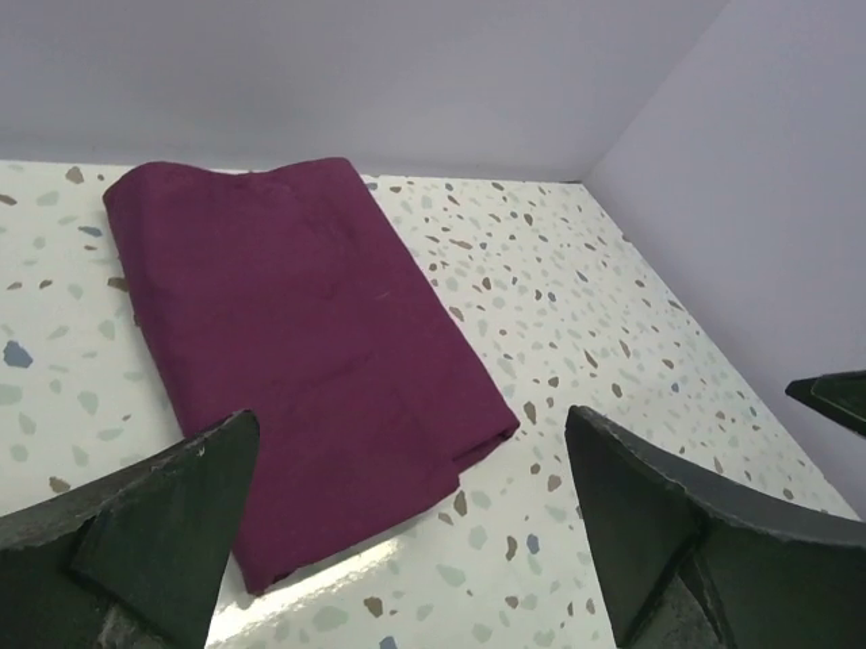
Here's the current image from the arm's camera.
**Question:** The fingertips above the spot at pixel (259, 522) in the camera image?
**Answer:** yes

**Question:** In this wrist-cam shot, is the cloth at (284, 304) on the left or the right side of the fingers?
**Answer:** left

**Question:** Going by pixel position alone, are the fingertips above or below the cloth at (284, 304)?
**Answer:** below

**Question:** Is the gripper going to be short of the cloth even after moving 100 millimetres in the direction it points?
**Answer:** yes

